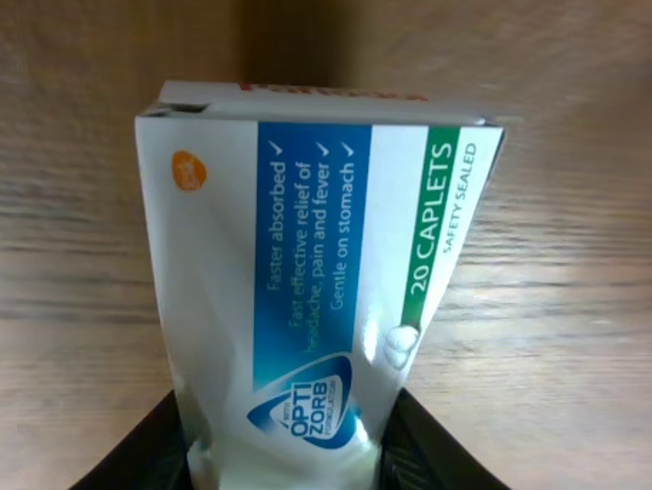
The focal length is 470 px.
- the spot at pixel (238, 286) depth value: 6.1 centimetres
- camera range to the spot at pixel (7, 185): 9.1 centimetres
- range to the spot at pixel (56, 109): 8.7 centimetres
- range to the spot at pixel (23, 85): 8.3 centimetres
